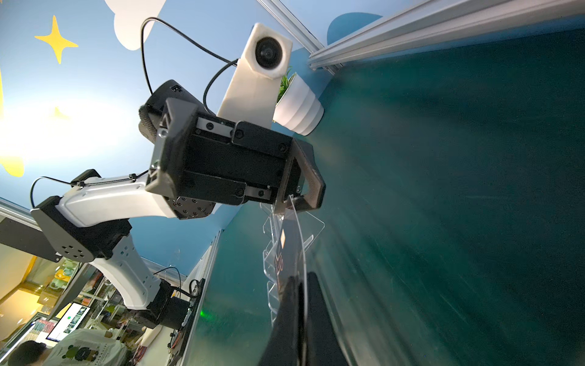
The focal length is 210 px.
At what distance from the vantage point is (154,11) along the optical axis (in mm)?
590

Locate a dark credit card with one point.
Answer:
(291, 247)

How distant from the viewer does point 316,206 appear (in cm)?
12.6

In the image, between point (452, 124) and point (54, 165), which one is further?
point (54, 165)

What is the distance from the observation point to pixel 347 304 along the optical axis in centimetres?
19.8

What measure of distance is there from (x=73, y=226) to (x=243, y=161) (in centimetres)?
32.2

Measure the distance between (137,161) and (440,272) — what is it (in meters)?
0.886

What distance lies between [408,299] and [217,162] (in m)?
0.183

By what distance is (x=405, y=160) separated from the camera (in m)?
0.236

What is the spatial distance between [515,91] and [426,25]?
0.093 metres

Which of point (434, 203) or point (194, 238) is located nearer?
point (434, 203)

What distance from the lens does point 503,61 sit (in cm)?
19.8

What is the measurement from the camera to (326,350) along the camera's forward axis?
5.8 cm

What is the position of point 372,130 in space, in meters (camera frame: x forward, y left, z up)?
(0.321, -0.122, 0.053)

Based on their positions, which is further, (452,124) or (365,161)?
(365,161)

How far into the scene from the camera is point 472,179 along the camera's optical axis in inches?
6.54

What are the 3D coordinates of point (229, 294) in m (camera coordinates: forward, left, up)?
(0.442, 0.139, -0.257)

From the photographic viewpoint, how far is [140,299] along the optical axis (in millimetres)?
505
